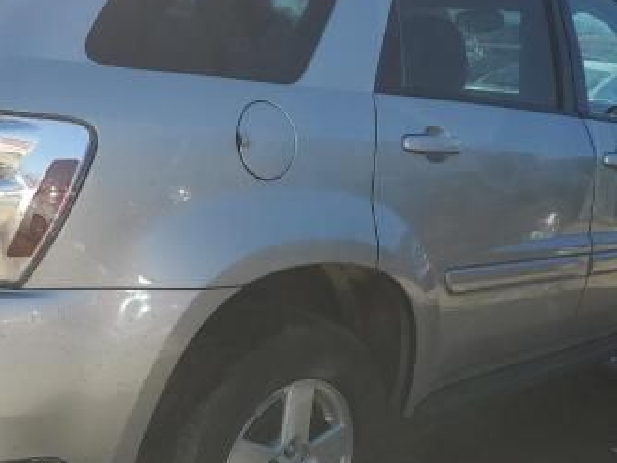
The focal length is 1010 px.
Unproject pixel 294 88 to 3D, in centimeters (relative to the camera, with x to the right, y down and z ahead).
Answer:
(-3, -34, 238)

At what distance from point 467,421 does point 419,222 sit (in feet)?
5.96

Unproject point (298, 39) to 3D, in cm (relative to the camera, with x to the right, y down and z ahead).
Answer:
(-3, -47, 245)

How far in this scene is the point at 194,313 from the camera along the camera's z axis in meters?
2.10

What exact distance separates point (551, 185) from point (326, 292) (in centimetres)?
91

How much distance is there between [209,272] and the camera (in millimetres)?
2114

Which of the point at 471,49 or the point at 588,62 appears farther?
the point at 588,62

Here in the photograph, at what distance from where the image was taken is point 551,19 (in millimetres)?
3448

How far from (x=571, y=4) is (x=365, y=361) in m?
1.65

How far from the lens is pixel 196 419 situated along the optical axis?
2.23 meters

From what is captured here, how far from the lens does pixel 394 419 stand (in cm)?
287

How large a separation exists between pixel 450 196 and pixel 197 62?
2.95 feet

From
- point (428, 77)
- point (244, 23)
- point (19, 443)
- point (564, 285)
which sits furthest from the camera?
point (564, 285)

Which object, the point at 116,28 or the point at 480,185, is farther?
the point at 480,185

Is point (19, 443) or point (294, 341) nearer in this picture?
point (19, 443)

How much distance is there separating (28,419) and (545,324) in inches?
78.7

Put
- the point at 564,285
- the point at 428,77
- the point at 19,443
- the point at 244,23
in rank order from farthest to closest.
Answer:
the point at 564,285, the point at 428,77, the point at 244,23, the point at 19,443

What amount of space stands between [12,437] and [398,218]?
1.14 metres

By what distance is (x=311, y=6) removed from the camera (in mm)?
2523

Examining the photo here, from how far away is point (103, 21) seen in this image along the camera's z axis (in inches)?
80.9

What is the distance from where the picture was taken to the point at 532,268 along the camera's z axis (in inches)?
126

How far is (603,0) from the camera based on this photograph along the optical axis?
3.85 metres

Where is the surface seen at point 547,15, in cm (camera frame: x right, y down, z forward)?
(79, -72, 343)
